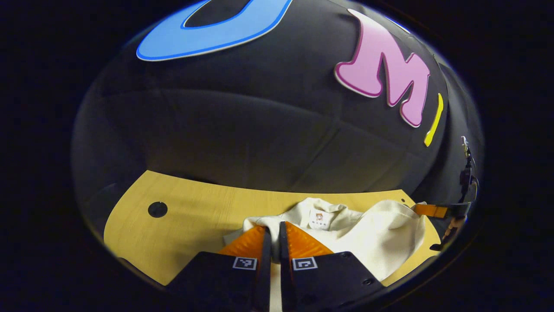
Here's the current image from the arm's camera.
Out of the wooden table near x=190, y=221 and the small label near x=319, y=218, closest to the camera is the wooden table.
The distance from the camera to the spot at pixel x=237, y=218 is twenty-seven centimetres.
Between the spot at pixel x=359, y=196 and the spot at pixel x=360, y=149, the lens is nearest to the spot at pixel x=360, y=149.
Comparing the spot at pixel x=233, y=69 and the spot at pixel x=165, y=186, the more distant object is the spot at pixel x=165, y=186.
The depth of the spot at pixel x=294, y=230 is eleven centimetres.
